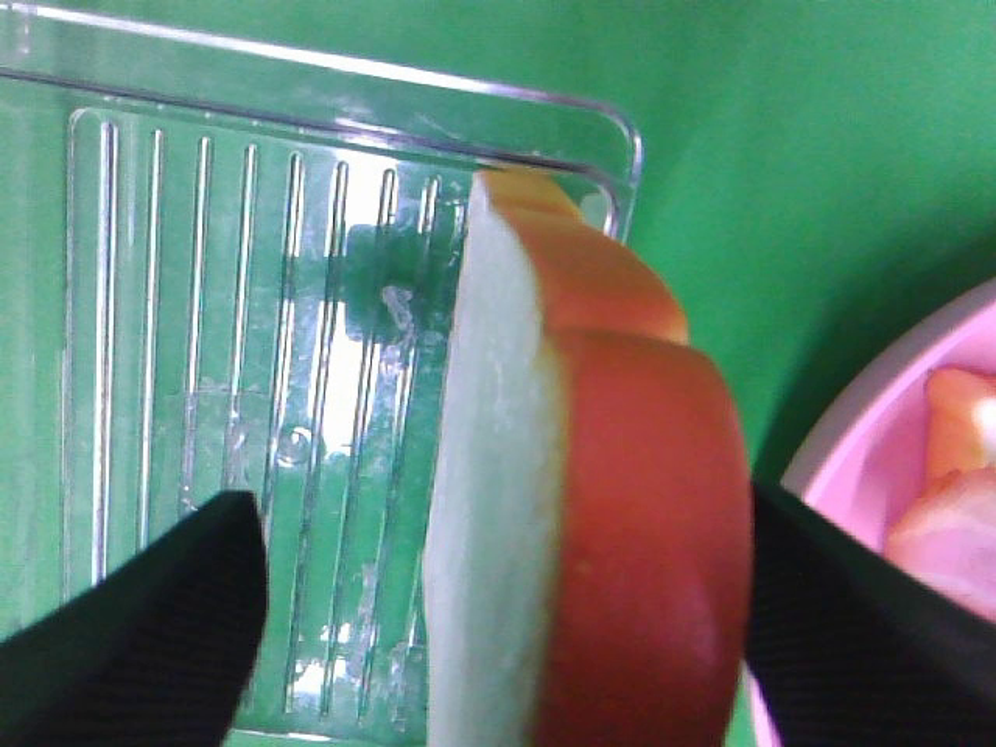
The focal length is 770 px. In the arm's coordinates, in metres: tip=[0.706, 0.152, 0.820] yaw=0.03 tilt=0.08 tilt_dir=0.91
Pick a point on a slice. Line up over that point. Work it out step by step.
Slice: at (589, 537)
Where the gripper would land: (491, 519)
Error right in the image ≈ 0.006 m
Error up in the image ≈ 0.028 m (as if seen from straight overhead; perspective puts the point's pixel below the landing spot)
Image right, in the arm's axes = (cos(yaw), sin(yaw)) = (cos(0.03), sin(0.03)) = (1.000, 0.030)
Image up, in the arm's axes = (-sin(yaw), cos(yaw)) = (-0.030, 1.000)
Move = error right · image right + error up · image up = 0.006 · (1.000, 0.030) + 0.028 · (-0.030, 1.000) = (0.005, 0.028) m
Target = tip + move = (0.706, 0.152) + (0.005, 0.028) = (0.711, 0.180) m
Distance to move = √(0.005² + 0.028²) = 0.028 m
Lined up already (within 0.02 m)? 0.028 ≥ 0.02, so no
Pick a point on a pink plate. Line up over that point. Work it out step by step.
Pink plate: at (856, 470)
Where the gripper would land: (491, 519)
Error right in the image ≈ 0.101 m
Error up in the image ≈ -0.026 m (as if seen from straight overhead; perspective puts the point's pixel above the landing spot)
Image right, in the arm's axes = (cos(yaw), sin(yaw)) = (cos(0.03), sin(0.03)) = (1.000, 0.030)
Image up, in the arm's axes = (-sin(yaw), cos(yaw)) = (-0.030, 1.000)
Move = error right · image right + error up · image up = 0.101 · (1.000, 0.030) + (-0.026) · (-0.030, 1.000) = (0.102, -0.023) m
Target = tip + move = (0.706, 0.152) + (0.102, -0.023) = (0.808, 0.129) m
Distance to move = √(0.102² + (-0.023)²) = 0.105 m
Lined up already (within 0.02 m)? 0.105 ≥ 0.02, so no
